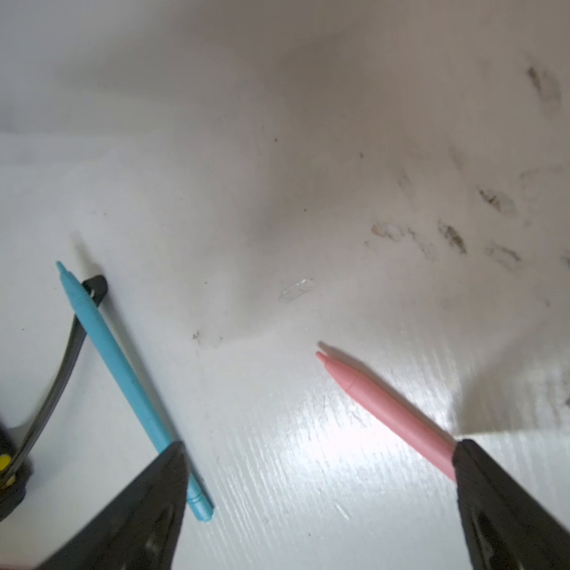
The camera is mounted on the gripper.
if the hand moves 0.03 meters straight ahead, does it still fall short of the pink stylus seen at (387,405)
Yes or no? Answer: no
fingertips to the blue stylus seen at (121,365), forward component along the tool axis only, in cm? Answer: 3.6 centimeters
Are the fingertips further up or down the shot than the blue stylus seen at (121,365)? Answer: down
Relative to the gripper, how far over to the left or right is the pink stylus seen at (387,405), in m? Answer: 0.023 meters right
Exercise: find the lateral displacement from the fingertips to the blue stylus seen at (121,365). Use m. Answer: 0.077 meters left
